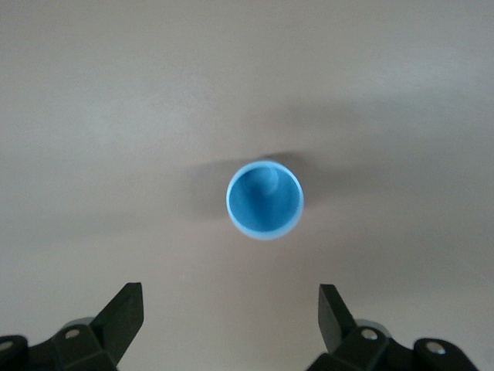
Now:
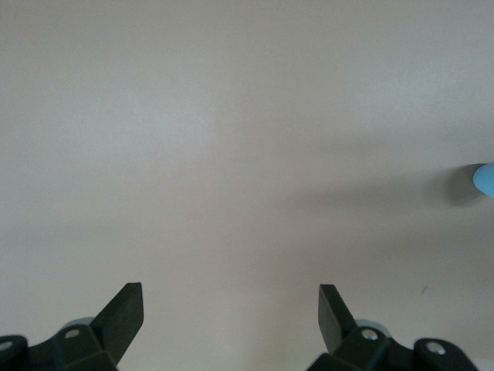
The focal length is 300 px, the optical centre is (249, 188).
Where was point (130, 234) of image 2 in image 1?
[97, 298]
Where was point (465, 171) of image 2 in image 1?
out of view
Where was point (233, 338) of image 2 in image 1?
out of view
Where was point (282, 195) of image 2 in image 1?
[308, 244]
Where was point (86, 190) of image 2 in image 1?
[29, 241]
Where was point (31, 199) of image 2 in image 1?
out of view
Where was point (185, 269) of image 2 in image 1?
[175, 340]
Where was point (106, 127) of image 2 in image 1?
[52, 153]
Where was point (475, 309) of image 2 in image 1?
out of view
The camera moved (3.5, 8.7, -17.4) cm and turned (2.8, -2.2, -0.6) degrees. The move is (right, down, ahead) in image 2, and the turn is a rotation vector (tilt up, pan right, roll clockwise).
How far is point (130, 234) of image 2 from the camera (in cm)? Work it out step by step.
In image 1: (97, 298)
Lens distortion: small
With the camera's turn undone = (97, 298) rotated by (-2.8, 2.2, 0.6) degrees = (107, 311)
Parallax in y = 311 - 234 = 77 px
Pixels from centre = 311 - 188 = 123 px
Depth = (focal length · move down - pixels from centre · move ahead) / parallax = (300 · 8.7 - 123 · (-17.4)) / 77 = (2610 - (-2140.2)) / 77 = 4750.2 / 77 = 61.7 cm
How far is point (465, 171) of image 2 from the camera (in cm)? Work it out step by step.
In image 1: out of view, so can't triangulate
Estimated depth ≈ 56.8 cm
